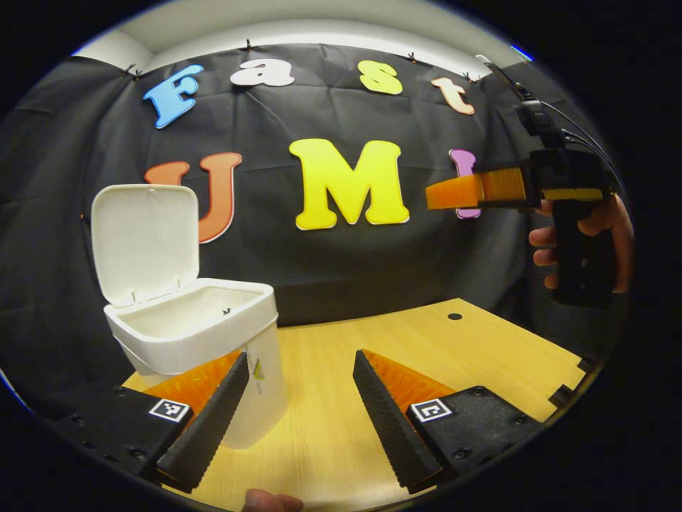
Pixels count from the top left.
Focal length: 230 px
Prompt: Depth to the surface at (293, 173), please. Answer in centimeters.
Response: 58.1 cm

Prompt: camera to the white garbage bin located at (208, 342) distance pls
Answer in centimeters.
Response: 17.2 cm

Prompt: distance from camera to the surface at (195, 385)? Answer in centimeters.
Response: 8.0 cm

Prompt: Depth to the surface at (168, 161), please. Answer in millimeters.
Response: 480 mm

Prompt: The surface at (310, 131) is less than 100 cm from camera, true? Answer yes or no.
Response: yes

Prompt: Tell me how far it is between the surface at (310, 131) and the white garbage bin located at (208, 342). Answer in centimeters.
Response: 66.4 cm

